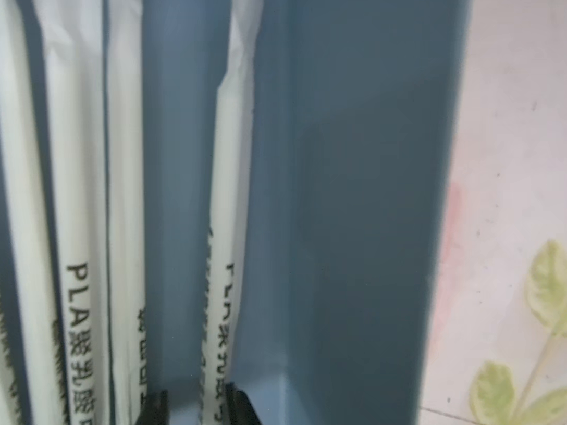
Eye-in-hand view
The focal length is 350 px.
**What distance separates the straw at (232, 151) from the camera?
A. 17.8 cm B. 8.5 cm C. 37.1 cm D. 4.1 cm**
B

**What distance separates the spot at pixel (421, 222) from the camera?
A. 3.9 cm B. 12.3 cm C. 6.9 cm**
C

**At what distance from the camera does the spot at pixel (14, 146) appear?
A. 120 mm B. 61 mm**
B

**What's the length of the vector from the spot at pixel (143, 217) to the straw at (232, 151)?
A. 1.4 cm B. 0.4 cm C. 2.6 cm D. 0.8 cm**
C

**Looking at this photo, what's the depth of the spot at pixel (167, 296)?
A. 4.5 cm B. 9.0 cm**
B

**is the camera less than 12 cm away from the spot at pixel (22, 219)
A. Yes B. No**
A

